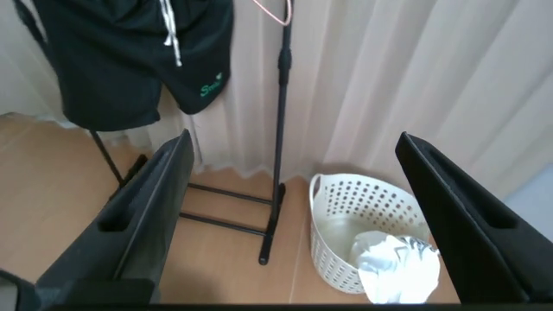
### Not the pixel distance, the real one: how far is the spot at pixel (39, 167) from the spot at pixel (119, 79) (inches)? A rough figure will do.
48 inches.

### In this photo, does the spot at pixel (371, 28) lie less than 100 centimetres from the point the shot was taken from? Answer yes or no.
Yes.

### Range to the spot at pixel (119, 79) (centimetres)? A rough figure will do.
71 centimetres.

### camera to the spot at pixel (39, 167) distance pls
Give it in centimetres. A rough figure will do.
150 centimetres.

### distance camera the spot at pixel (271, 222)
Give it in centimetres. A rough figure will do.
133 centimetres.

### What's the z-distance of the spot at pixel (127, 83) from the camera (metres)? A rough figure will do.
0.72 metres.

